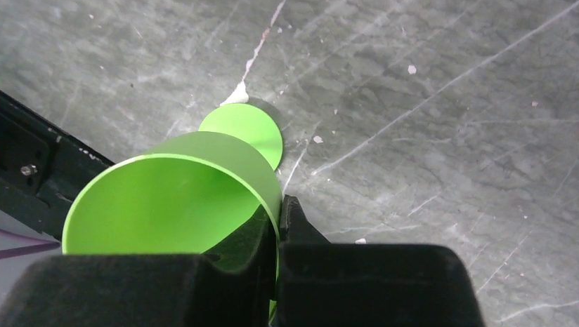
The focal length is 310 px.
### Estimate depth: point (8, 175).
33 centimetres

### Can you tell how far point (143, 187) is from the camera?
15 centimetres

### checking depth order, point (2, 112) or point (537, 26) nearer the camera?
point (537, 26)

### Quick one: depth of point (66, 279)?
3 centimetres

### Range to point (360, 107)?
26 centimetres

